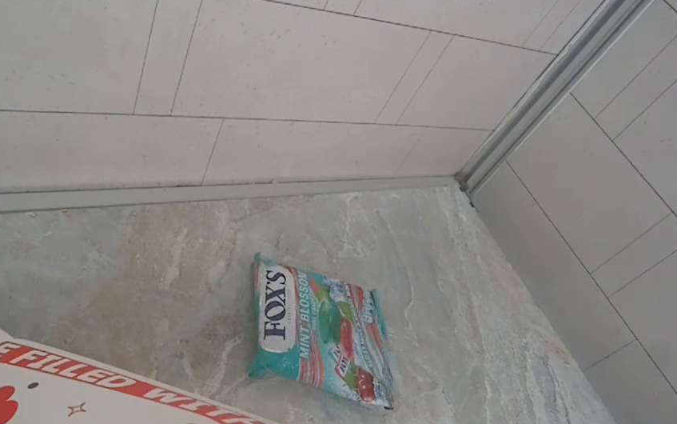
Q1. What is the Euclidean distance between the surface at <539, 414> and the surface at <650, 106>? Answer in a sentence.
A1. I get 0.375 meters.

Q2. What is the Euclidean distance between the surface at <436, 412> and the surface at <68, 244>? Answer in a sentence.
A2. I get 0.393 meters.

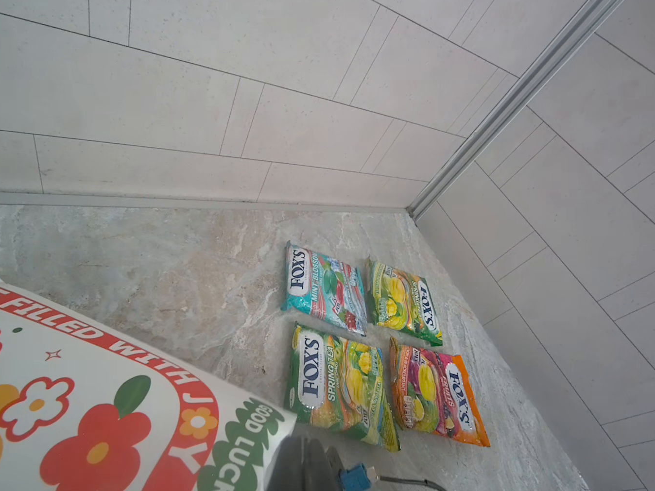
Q3. What is the Euclidean distance between the surface at <509, 76> and the surface at <445, 434>? Answer in a sentence.
A3. I get 0.628 meters.

Q4. What is the Euclidean distance between the surface at <529, 150> and the surface at <440, 216>? Answer in a sentence.
A4. I get 0.224 meters.

